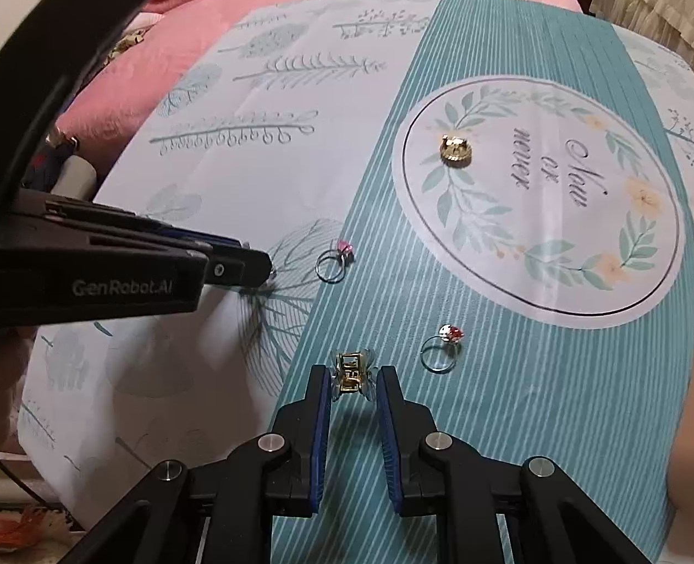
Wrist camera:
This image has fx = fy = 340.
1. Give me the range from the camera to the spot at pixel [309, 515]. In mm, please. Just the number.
64
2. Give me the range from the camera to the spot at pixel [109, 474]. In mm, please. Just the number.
156
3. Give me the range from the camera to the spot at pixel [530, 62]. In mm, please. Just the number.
216
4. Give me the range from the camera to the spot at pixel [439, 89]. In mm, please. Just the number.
217
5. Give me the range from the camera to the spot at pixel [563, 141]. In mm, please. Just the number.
177
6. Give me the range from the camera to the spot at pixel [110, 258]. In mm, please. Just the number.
64
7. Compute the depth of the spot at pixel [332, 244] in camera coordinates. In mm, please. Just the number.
181
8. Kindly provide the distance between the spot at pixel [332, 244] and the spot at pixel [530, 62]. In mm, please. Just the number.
242
